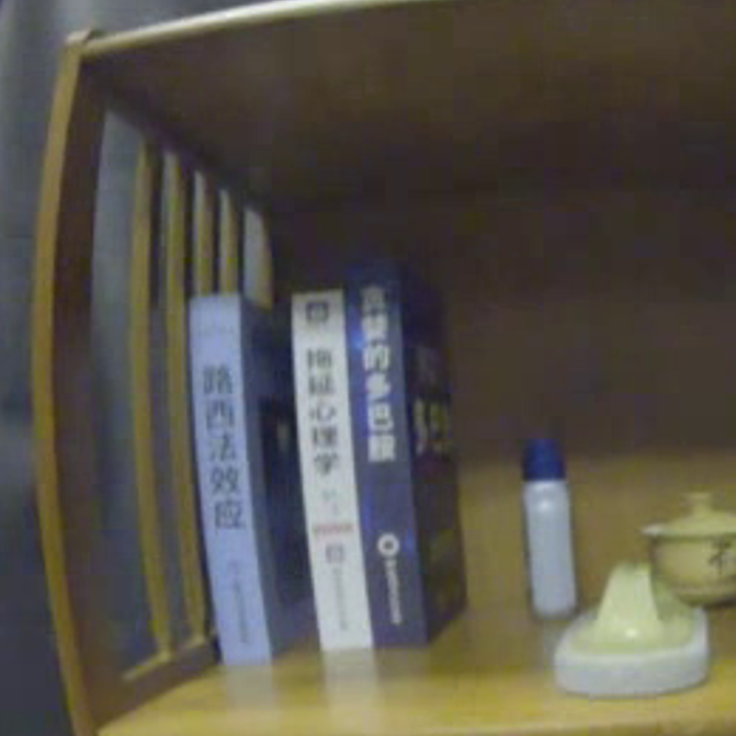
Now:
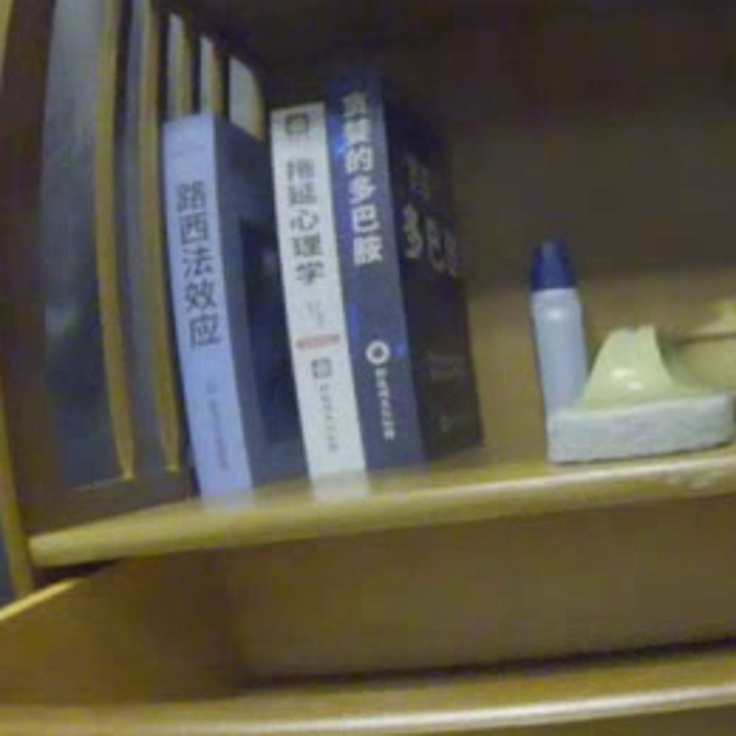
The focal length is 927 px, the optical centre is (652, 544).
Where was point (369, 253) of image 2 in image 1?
[383, 451]
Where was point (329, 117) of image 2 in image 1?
[348, 308]
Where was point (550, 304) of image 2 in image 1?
[541, 495]
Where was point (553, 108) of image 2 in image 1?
[547, 283]
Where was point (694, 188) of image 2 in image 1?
[674, 370]
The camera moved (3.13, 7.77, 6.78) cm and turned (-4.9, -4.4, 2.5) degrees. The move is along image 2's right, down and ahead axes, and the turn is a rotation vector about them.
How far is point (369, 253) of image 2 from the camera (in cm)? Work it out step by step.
In image 1: (383, 451)
Lens distortion: too large to triangulate
Depth by eye ≈ 47.2 cm
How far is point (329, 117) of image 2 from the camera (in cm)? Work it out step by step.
In image 1: (348, 308)
Lens distortion: too large to triangulate
Depth by eye ≈ 45.5 cm
